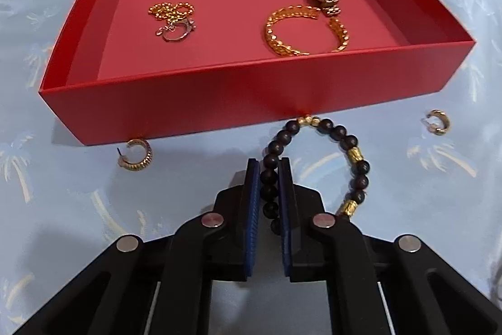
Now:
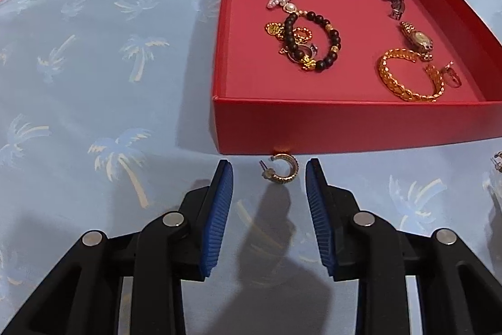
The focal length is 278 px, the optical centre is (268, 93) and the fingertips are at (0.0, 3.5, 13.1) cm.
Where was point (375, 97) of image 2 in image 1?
[242, 59]
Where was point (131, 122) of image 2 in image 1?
[23, 125]
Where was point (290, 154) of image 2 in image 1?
[143, 138]
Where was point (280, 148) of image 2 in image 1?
[135, 133]
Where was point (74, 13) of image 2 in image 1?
out of view
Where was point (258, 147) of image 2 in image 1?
[117, 134]
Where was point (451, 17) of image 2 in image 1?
out of view
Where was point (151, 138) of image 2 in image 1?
[35, 138]
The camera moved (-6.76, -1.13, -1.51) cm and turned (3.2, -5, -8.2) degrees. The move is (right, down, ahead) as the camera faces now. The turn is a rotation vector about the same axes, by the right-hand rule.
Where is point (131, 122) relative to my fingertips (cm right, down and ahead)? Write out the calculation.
Match in image 1: (23, 125)
Lens distortion: too large to triangulate
Estimated depth ≈ 15.8 cm
Right of the camera ≈ -8.5 cm
Down from the camera ≈ 1.8 cm
Offset = (right, down, depth) - fingertips = (-8.5, 1.8, 15.8) - (0.0, 3.5, 13.1) = (-8.5, -1.7, 2.7) cm
Would closing now pinch that exact spot? no
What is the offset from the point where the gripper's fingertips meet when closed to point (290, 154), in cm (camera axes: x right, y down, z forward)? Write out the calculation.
Match in image 1: (143, 138)
Lens distortion: noticeable, but triangulation still works here
Without the rotation = (143, 138) rotated by (-3.2, 5, 8.2) degrees = (164, 136)
Parallax in x = 164 - 290 = -126 px
Pixels from centre = 164 - 268 = -104 px
Depth = (focal length * move right - pixels from centre * move ahead) / parallax = (278 * (-6.76) - (-104) * (-1.51)) / (-126) = (-1879.28 - 157.04) / (-126) = -2036.32 / (-126) = 16.2 cm
Right of the camera = (x - centre x) * depth / focal length = (290 - 268) * 16.2 / 278 = 1.3 cm
Down from the camera = (y - centre y) * depth / focal length = (154 - 93) * 16.2 / 278 = 3.6 cm
Offset = (right, down, depth) - fingertips = (1.3, 3.6, 16.2) - (0.0, 3.5, 13.1) = (1.3, 0.1, 3.1) cm
Would closing now pinch that exact spot? no
